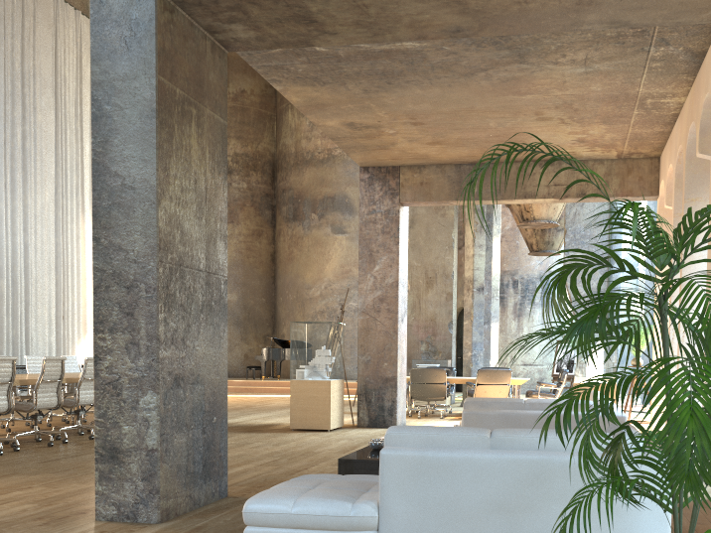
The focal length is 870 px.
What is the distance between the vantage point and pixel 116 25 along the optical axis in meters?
5.71

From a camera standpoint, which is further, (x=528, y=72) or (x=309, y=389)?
(x=309, y=389)

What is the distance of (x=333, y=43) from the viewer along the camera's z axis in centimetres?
650

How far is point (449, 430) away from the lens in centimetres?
417

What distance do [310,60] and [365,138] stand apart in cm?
297

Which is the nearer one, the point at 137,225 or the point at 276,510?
the point at 276,510

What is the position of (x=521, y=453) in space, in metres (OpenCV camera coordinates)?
(0.77, 0.86, 3.96)

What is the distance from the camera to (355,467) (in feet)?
18.9

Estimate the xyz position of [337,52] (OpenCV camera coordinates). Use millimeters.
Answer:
(-160, -1933, 8476)

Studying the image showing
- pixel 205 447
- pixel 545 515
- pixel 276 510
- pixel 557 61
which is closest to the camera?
pixel 545 515

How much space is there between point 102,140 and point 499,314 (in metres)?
21.2

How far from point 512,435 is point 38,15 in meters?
18.0

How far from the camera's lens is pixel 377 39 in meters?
6.40

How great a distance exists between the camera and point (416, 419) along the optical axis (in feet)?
48.3

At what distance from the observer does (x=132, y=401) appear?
5453 mm

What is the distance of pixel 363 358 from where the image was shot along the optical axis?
1299 cm

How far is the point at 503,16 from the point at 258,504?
11.7 ft

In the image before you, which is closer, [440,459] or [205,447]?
[440,459]

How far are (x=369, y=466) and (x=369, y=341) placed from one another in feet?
23.9

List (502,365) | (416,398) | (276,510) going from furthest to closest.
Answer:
(502,365)
(416,398)
(276,510)

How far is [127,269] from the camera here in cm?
555

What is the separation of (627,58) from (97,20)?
490cm

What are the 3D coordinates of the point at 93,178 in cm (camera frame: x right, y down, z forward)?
(-162, -53, 566)
